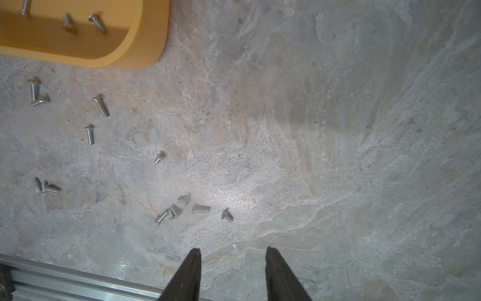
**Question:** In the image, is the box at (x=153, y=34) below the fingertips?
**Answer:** no

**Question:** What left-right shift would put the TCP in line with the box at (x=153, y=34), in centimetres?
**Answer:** left 7.3 centimetres

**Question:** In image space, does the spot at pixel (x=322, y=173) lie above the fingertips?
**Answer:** yes

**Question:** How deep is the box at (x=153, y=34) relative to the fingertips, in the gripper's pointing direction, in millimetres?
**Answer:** about 120 millimetres

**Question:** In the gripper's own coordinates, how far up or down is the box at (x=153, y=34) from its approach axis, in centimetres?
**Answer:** up 11.4 centimetres

